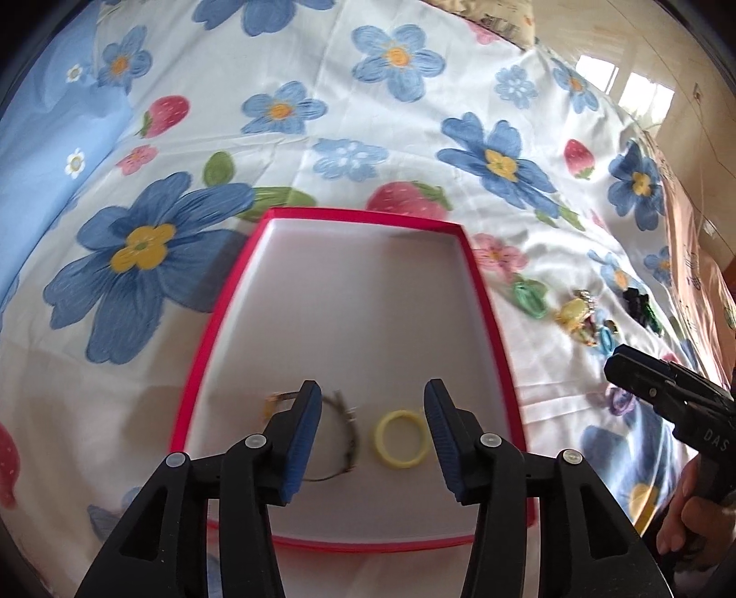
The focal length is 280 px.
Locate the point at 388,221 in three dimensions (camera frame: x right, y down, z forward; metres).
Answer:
(0.017, -0.102, 0.296)

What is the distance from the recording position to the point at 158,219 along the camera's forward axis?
25.1cm

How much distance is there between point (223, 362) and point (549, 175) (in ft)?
2.314

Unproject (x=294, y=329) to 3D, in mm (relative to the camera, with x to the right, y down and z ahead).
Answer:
(-61, 11, 216)

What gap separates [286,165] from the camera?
34.9 centimetres

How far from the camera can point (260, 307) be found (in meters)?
0.224

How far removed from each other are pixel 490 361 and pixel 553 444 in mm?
88

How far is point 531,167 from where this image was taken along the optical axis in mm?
492

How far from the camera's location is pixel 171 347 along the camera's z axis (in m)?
0.178

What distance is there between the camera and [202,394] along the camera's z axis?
0.528 ft

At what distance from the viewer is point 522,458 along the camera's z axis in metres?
0.065

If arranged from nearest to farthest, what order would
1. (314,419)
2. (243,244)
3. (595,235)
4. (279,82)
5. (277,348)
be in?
(314,419)
(277,348)
(243,244)
(279,82)
(595,235)

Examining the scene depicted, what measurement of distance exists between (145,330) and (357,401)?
18.5 centimetres

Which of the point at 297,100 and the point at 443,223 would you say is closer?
the point at 443,223

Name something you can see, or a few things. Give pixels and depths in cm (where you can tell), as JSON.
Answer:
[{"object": "red-rimmed box", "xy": [481, 296], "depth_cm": 23.3}, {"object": "yellow ring", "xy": [400, 439]}, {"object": "metal wristwatch", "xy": [343, 437], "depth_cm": 16.7}]

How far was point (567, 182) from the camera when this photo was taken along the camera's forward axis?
1.699 ft

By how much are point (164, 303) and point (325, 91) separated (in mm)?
432

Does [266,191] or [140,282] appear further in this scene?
[266,191]
